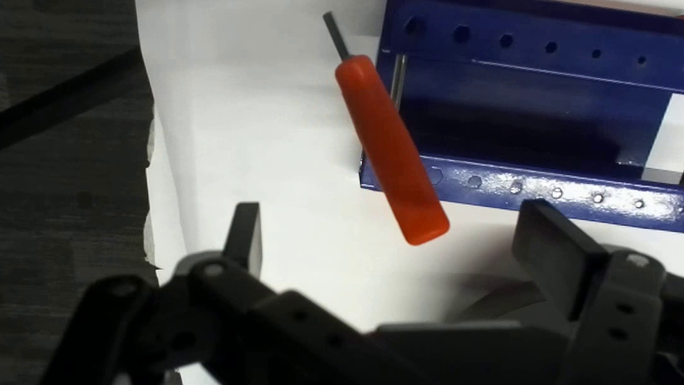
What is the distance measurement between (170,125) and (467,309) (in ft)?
0.796

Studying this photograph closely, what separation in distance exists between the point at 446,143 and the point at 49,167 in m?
1.231

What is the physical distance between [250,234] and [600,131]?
0.256 metres

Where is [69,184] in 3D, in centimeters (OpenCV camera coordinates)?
(-72.1, -2.0, 119.6)

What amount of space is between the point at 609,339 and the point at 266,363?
0.204ft

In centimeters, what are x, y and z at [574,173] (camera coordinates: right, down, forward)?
(12.2, -1.0, 25.1)

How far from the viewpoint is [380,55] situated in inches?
10.72

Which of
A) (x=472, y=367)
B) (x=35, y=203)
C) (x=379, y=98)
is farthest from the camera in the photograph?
(x=35, y=203)

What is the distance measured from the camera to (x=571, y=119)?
0.975 feet

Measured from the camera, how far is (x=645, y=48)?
0.832ft

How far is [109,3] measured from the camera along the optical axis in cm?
102.9

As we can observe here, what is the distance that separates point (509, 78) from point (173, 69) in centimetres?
21.5

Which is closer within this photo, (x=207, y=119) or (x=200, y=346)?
(x=200, y=346)

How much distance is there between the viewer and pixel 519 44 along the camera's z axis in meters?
0.256

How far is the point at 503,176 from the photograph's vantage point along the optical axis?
0.252m

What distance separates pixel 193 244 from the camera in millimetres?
330

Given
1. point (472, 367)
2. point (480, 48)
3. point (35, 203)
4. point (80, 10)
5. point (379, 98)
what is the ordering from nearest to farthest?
point (472, 367)
point (379, 98)
point (480, 48)
point (80, 10)
point (35, 203)

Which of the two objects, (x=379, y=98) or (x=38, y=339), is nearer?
(x=379, y=98)

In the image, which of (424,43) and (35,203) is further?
(35,203)

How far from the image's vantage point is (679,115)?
295 millimetres

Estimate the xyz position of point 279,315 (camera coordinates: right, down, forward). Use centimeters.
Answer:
(-1.2, 2.3, 8.6)

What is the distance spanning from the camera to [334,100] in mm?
305

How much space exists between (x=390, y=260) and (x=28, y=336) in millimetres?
1428
